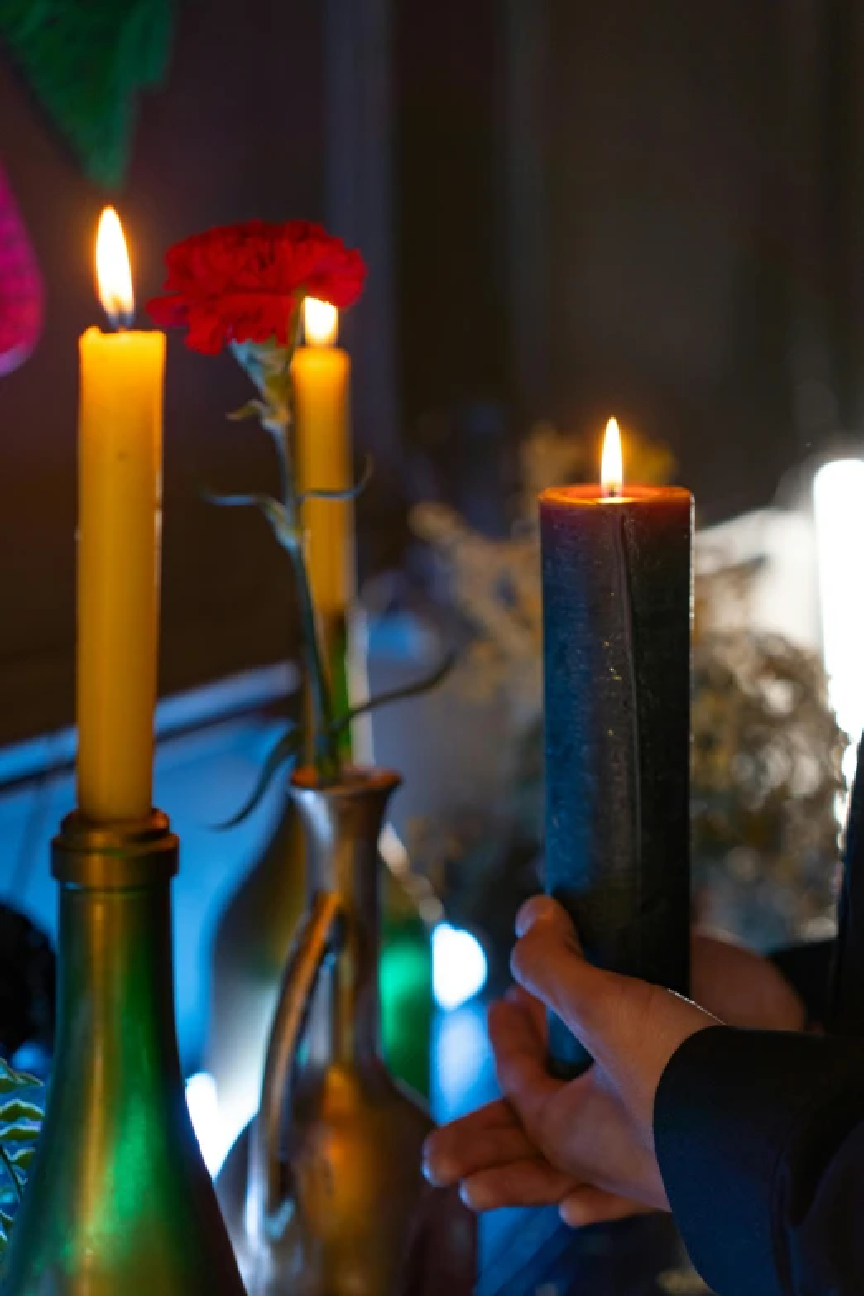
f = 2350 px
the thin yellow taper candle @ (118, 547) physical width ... 2 cm
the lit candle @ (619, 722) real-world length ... 19 cm
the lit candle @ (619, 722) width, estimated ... 4 cm
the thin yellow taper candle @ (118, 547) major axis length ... 17 cm
